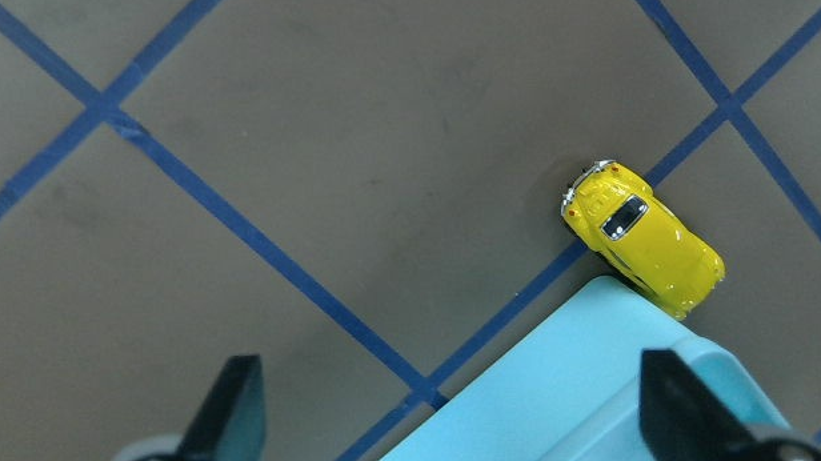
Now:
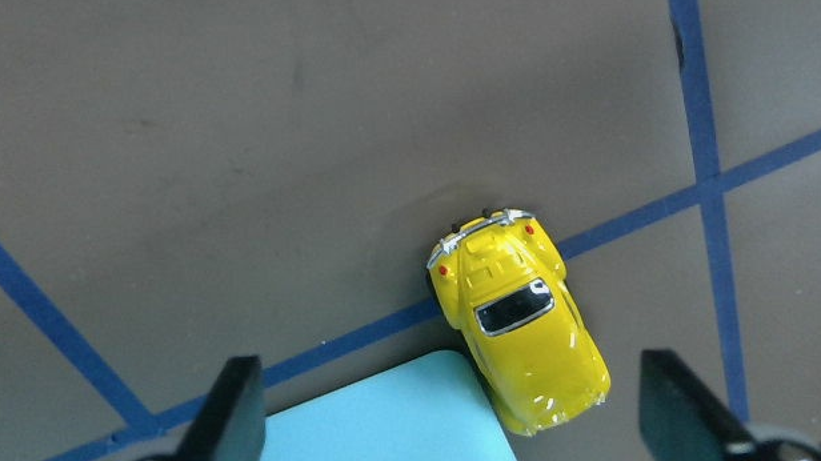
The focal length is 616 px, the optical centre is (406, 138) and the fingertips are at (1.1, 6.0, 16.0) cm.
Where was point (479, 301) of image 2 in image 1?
[601, 222]
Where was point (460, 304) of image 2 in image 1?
[590, 229]
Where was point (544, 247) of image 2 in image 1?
[630, 177]
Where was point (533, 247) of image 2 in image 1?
[622, 178]
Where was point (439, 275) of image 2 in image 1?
[570, 217]
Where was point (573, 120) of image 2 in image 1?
[615, 94]
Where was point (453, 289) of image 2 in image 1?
[582, 222]
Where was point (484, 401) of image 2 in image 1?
[645, 301]
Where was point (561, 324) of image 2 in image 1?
[662, 222]
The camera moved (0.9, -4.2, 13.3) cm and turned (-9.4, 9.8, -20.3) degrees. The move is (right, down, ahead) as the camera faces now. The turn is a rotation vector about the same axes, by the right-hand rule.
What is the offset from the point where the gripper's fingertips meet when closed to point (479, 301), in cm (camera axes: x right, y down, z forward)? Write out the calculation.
Match in image 1: (601, 222)
Lens distortion: small
With the camera's turn undone = (601, 222) rotated by (9.4, -9.8, 20.3) degrees = (468, 162)
Parallax in y = 162 − 301 = -139 px
Pixels from centre = 162 − 138 = 24 px
Depth = (focal length × move down − pixels from centre × move ahead) ÷ parallax = (616 × (-4.2) − 24 × 13.3) ÷ (-139) = (-2587.2 − 319.2) ÷ (-139) = -2906.4 ÷ (-139) = 20.9 cm
Right of the camera = (x − centre x) × depth ÷ focal length = (479 − 406) × 20.9 ÷ 616 = 2.5 cm
Down from the camera = (y − centre y) × depth ÷ focal length = (301 − 138) × 20.9 ÷ 616 = 5.5 cm
Offset = (right, down, depth) − fingertips = (2.5, 5.5, 20.9) − (1.1, 6.0, 16.0) = (1.4, -0.5, 4.9) cm
Between the fingers? no
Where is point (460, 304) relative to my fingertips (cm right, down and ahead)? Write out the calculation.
Match in image 1: (590, 229)
Lens distortion: small
With the camera's turn undone = (590, 229) rotated by (9.4, -9.8, 20.3) degrees = (456, 165)
Parallax in y = 165 − 304 = -139 px
Pixels from centre = 165 − 138 = 27 px
Depth = (focal length × move down − pixels from centre × move ahead) ÷ parallax = (616 × (-4.2) − 27 × 13.3) ÷ (-139) = (-2587.2 − 359.1) ÷ (-139) = -2946.3 ÷ (-139) = 21.2 cm
Right of the camera = (x − centre x) × depth ÷ focal length = (460 − 406) × 21.2 ÷ 616 = 1.9 cm
Down from the camera = (y − centre y) × depth ÷ focal length = (304 − 138) × 21.2 ÷ 616 = 5.7 cm
Offset = (right, down, depth) − fingertips = (1.9, 5.7, 21.2) − (1.1, 6.0, 16.0) = (0.8, -0.3, 5.2) cm
Between the fingers? no
